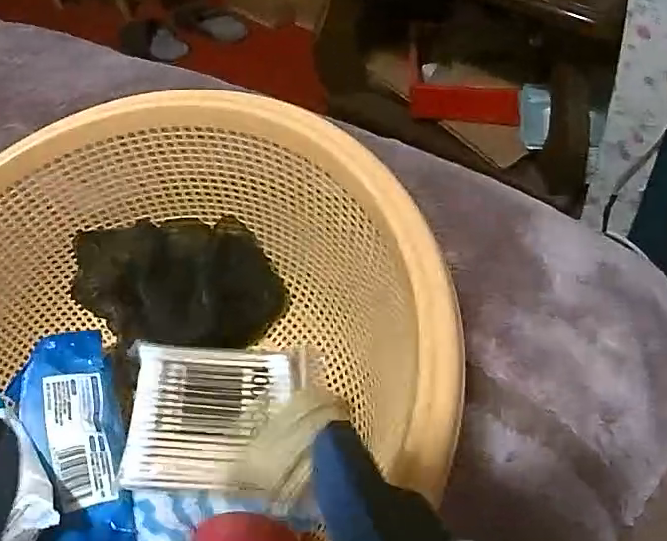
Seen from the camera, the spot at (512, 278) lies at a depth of 0.342m.
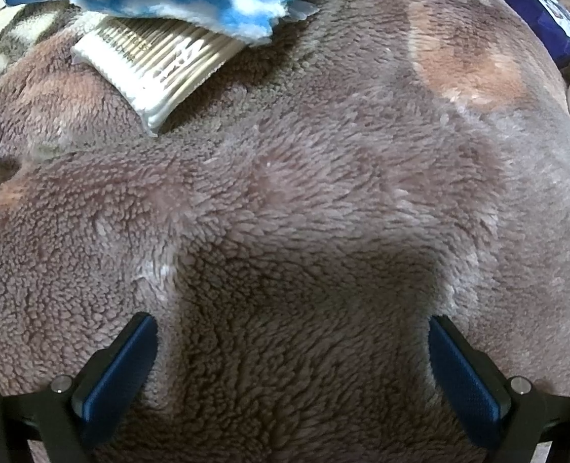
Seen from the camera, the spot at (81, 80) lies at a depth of 0.109m.
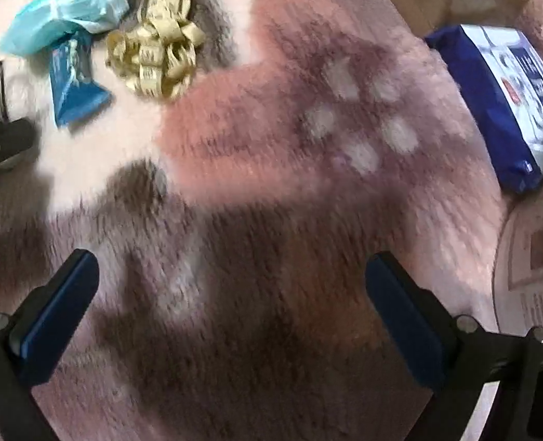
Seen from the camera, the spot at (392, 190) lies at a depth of 0.127m.
